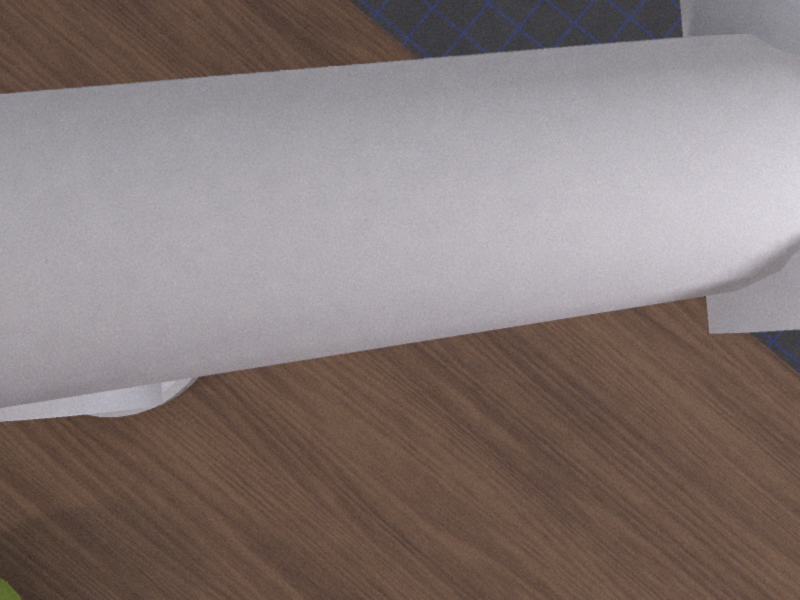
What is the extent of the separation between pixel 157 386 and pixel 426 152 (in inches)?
13.47

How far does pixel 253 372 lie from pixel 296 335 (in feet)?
1.557

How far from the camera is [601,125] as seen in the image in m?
0.325

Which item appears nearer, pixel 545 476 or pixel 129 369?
pixel 129 369

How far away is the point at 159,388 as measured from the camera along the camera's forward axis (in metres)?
0.634

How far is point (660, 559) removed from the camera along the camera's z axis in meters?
0.780

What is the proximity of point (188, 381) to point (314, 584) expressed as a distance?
0.114 m

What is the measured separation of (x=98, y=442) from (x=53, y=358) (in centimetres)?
50.2

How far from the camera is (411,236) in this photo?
0.308m

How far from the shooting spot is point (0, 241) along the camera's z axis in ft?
0.907

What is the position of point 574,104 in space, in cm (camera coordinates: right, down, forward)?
(3.4, -3.8, 32.6)

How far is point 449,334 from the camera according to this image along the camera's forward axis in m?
0.336

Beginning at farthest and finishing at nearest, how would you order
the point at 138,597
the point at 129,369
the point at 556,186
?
the point at 138,597 → the point at 556,186 → the point at 129,369

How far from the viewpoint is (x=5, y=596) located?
0.737m

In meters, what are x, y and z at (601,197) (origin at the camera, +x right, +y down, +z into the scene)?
(0.039, -0.020, 0.323)

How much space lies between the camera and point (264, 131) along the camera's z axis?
300 millimetres

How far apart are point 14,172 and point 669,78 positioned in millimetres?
133

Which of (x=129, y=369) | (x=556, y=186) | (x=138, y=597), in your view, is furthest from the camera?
(x=138, y=597)

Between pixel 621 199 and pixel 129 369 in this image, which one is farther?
pixel 621 199

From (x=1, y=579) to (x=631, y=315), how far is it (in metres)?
0.310

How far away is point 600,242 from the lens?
32.7 centimetres

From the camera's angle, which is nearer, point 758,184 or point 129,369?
point 129,369

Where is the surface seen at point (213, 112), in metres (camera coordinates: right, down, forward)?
(-0.033, -0.033, 0.299)
